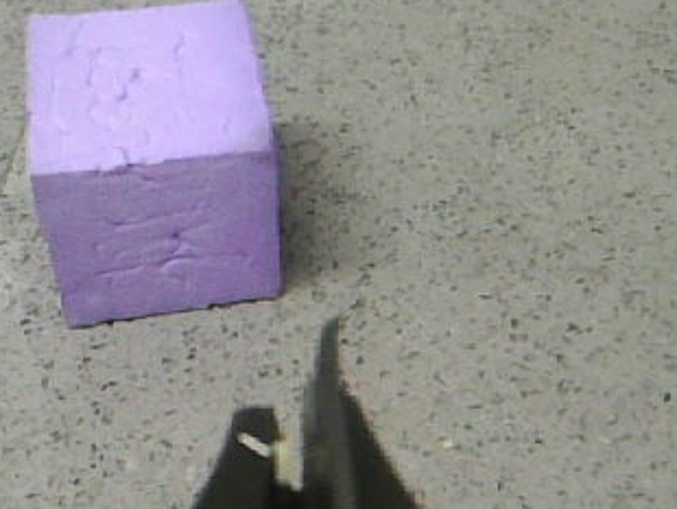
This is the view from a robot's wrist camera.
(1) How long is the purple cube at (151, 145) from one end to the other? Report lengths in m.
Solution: 0.081 m
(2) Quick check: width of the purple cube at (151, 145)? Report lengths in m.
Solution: 0.057 m
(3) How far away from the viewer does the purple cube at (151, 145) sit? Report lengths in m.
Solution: 0.255 m
